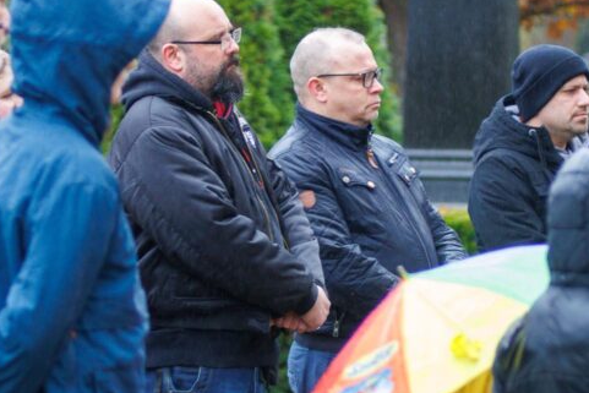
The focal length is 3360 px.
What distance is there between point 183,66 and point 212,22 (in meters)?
0.16

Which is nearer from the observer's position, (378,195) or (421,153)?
(378,195)

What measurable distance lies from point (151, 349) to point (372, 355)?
2404 millimetres

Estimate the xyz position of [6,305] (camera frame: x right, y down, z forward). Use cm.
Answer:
(-54, 20, 631)

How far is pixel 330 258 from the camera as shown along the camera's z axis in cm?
1083

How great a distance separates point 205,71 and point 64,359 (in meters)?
3.63

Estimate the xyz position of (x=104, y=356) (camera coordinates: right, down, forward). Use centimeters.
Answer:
(-37, 31, 655)

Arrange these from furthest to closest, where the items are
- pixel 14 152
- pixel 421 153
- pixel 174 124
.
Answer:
pixel 421 153 → pixel 174 124 → pixel 14 152

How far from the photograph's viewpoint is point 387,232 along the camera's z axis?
11058 mm

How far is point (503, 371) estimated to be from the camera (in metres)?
6.80

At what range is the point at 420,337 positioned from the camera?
282 inches

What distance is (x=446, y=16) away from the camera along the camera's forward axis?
72.5 feet

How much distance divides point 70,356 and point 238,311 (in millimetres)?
3225

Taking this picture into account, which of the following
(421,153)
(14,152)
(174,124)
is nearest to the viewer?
(14,152)

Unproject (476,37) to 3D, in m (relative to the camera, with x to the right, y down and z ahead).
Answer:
(1.20, -1.05, 22.08)

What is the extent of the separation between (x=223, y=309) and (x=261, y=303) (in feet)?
0.45

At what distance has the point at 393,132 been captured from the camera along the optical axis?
95.2ft

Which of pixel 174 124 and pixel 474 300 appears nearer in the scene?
pixel 474 300

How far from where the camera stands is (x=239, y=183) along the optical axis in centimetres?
990

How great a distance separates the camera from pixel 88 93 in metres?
6.71

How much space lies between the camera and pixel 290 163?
1104cm

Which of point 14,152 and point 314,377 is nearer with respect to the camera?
point 14,152

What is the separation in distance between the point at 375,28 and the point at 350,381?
19.5 metres
